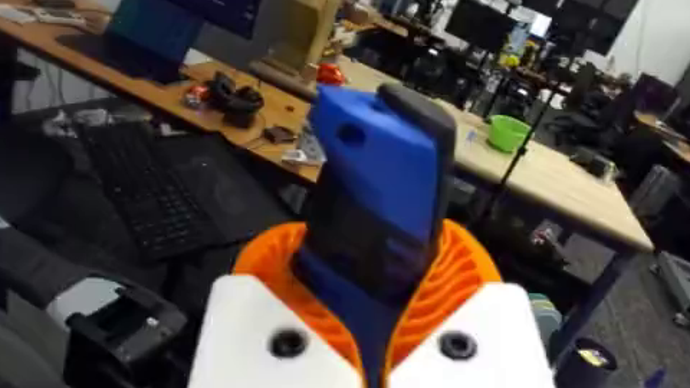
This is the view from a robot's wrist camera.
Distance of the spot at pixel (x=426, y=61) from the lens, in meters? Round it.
The spot at pixel (x=426, y=61) has a depth from the camera of 2.90 m.

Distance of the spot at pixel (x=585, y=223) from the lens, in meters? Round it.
The spot at pixel (x=585, y=223) has a depth from the camera of 2.13 m.

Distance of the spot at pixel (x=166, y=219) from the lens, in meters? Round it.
The spot at pixel (x=166, y=219) has a depth from the camera of 0.87 m.

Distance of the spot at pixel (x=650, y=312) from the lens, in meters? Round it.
The spot at pixel (x=650, y=312) has a depth from the camera of 3.37 m.

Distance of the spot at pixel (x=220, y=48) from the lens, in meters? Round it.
The spot at pixel (x=220, y=48) has a depth from the camera of 2.28 m.

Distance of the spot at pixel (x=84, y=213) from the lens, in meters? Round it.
The spot at pixel (x=84, y=213) has a depth from the camera of 2.33 m.

